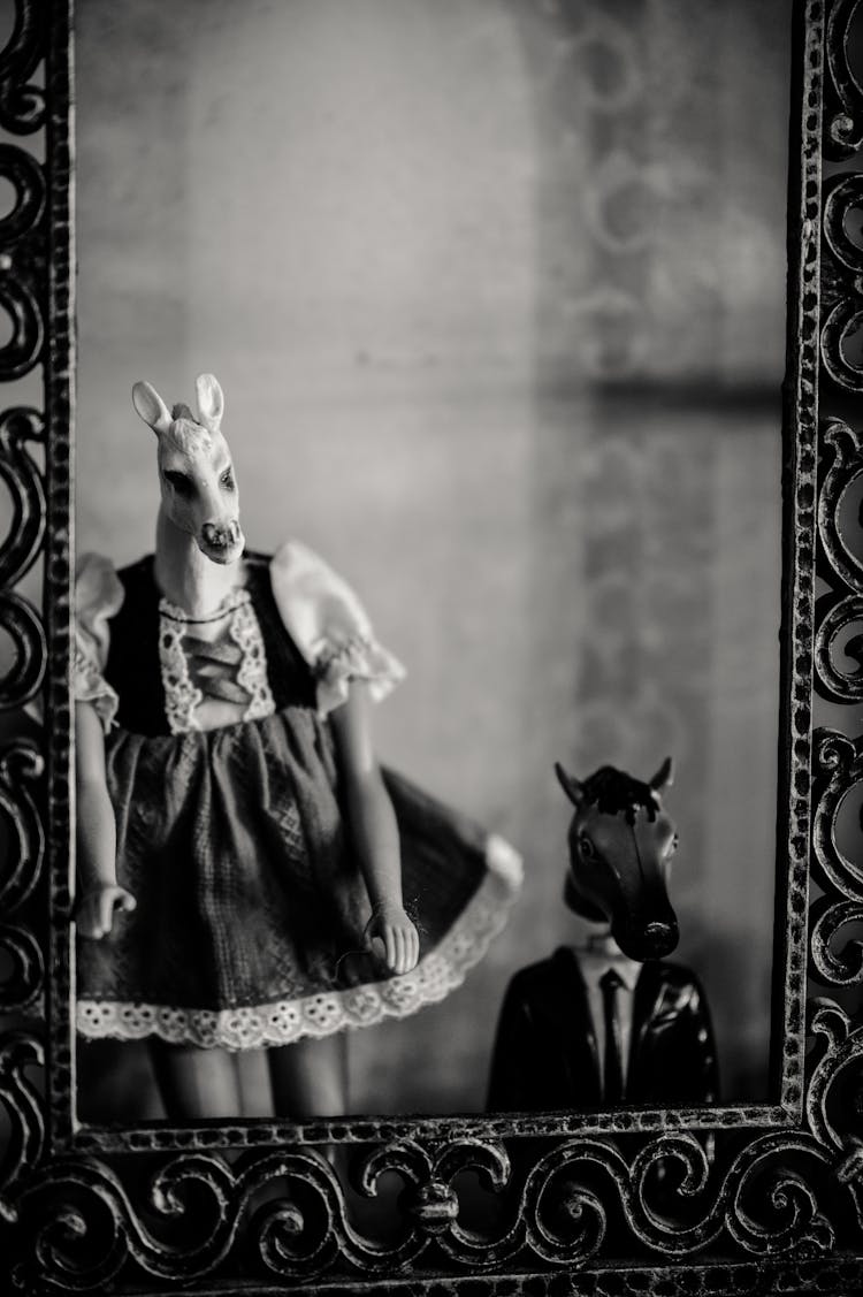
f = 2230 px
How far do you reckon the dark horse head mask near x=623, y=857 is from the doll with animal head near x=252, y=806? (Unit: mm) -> ~96 mm
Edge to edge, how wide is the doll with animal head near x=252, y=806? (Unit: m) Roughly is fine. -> 0.10 m, roughly.
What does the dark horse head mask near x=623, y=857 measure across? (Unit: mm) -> Maybe 28 mm.
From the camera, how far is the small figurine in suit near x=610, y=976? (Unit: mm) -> I'd estimate 583 mm.
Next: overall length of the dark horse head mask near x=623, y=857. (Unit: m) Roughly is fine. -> Roughly 0.05 m.
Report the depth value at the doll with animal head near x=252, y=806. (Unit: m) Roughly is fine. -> The camera is 0.56 m from the doll with animal head near x=252, y=806.
